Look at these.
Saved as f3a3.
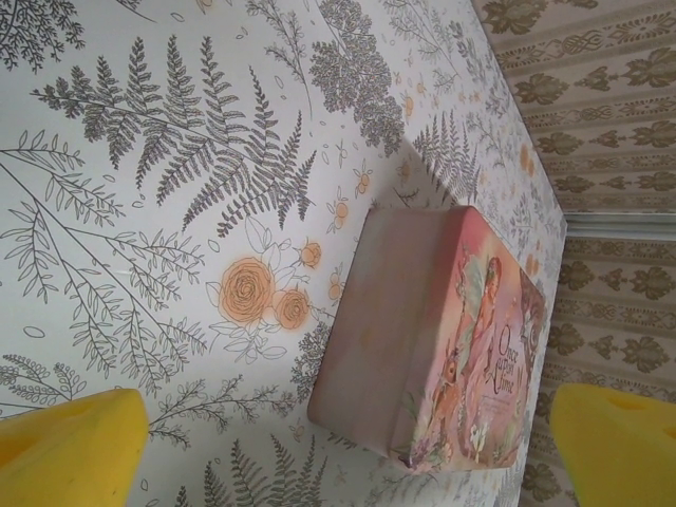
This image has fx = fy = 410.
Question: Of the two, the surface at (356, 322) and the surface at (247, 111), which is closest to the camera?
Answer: the surface at (247, 111)

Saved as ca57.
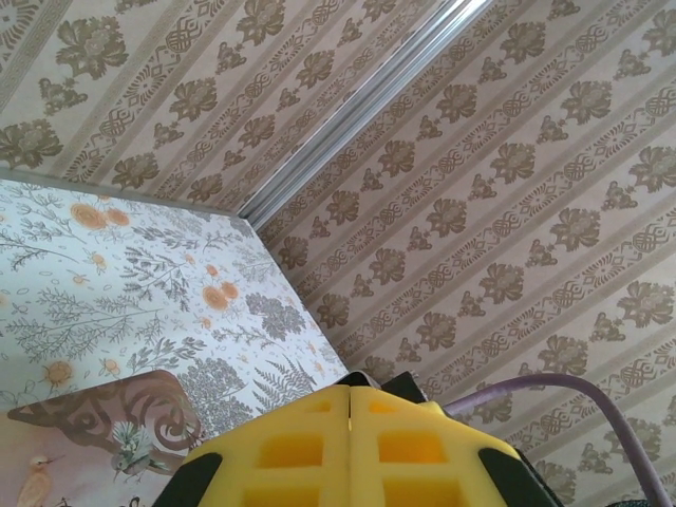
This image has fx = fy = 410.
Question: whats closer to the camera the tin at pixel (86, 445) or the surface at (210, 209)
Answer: the tin at pixel (86, 445)

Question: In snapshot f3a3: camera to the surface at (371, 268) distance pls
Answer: 0.310 m

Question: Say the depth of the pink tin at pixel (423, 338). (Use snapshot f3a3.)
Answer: 0.261 m

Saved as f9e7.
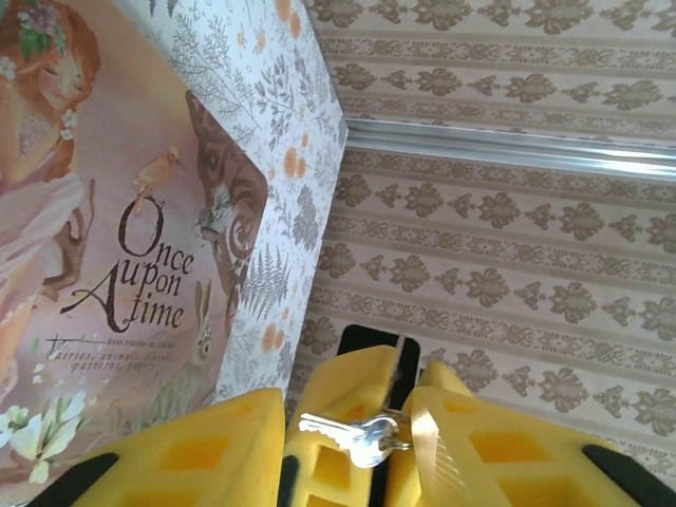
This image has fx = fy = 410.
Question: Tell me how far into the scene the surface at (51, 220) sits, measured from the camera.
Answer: 0.137 m

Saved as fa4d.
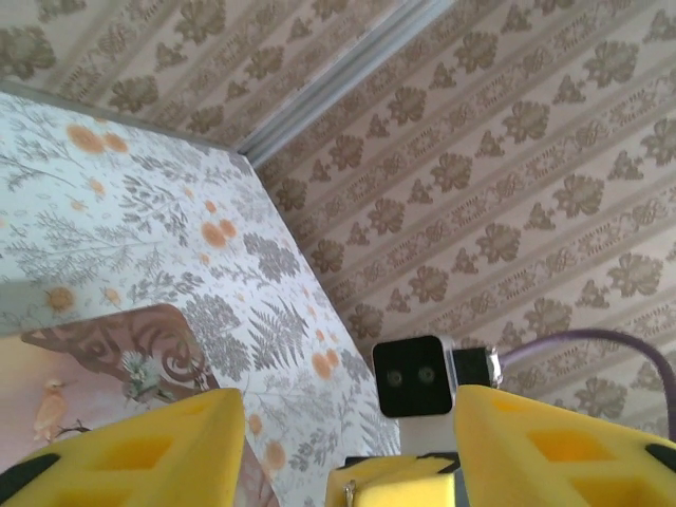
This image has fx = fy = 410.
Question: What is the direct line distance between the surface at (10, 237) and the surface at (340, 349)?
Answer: 0.465 m

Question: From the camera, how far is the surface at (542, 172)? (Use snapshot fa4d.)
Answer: 0.639 m

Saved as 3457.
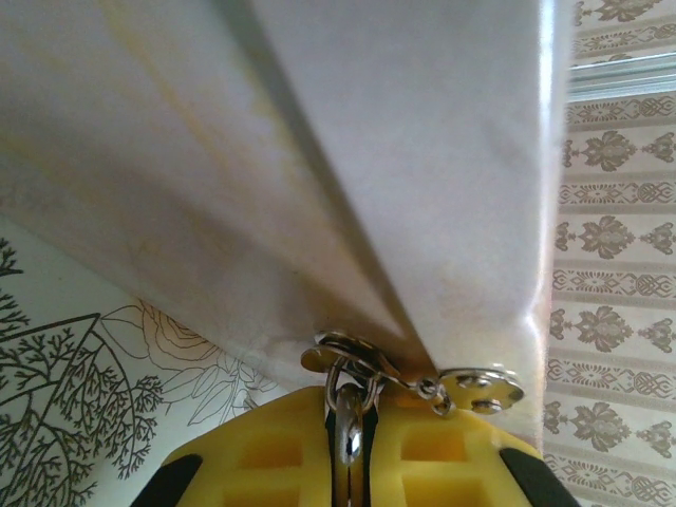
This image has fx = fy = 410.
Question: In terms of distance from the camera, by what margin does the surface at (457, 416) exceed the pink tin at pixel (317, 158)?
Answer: 0.029 m

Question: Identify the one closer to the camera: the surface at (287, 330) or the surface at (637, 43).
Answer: the surface at (287, 330)

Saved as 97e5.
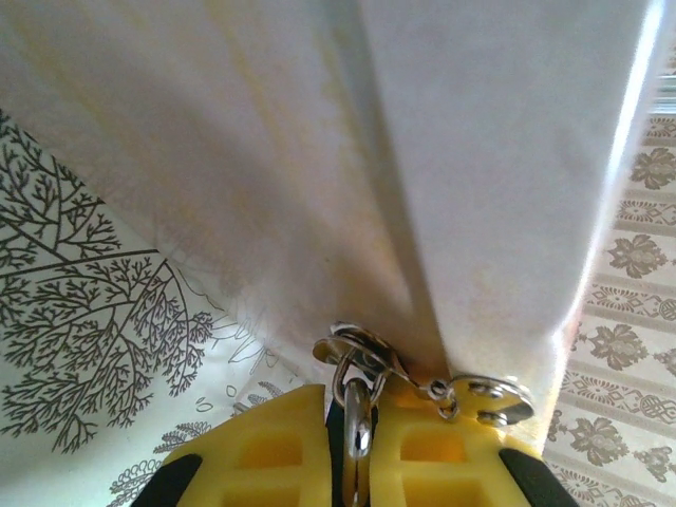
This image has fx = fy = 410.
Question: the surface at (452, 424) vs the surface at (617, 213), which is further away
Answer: the surface at (617, 213)

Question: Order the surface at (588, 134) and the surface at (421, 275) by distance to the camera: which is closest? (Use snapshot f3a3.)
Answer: the surface at (421, 275)

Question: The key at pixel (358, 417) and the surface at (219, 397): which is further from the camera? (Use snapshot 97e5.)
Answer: the surface at (219, 397)

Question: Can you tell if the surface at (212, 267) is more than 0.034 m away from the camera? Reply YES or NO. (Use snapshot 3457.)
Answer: YES

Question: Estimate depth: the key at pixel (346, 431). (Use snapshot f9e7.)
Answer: 0.100 m

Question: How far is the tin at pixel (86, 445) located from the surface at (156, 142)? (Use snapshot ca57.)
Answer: 0.432 m

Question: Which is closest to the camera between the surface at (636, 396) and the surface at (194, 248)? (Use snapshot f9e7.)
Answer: the surface at (194, 248)

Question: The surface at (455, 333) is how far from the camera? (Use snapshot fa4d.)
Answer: 0.701 m

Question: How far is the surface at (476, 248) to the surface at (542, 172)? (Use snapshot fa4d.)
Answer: 0.154 m

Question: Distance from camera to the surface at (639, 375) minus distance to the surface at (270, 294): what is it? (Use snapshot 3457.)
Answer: 0.510 m

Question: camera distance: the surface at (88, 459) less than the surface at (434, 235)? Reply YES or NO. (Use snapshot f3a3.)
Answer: YES

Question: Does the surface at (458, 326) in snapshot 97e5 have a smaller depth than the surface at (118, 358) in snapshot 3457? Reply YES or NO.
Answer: YES

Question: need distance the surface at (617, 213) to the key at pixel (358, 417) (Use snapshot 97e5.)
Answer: 0.729 m

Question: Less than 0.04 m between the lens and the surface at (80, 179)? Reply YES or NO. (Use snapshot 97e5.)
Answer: NO

